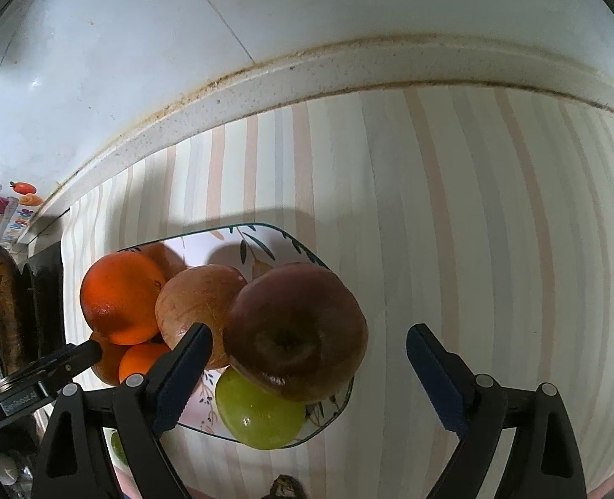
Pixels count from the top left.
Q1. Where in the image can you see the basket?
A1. Not found.

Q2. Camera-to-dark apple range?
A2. 9.0 cm.

